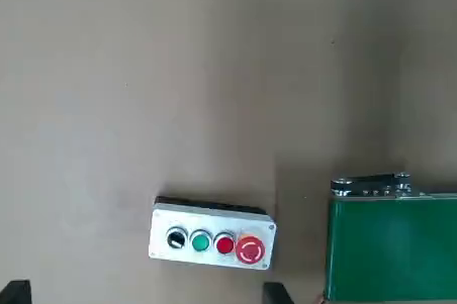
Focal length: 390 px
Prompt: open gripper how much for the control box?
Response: 90 mm

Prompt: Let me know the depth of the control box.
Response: 535 mm

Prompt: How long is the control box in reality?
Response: 172 mm

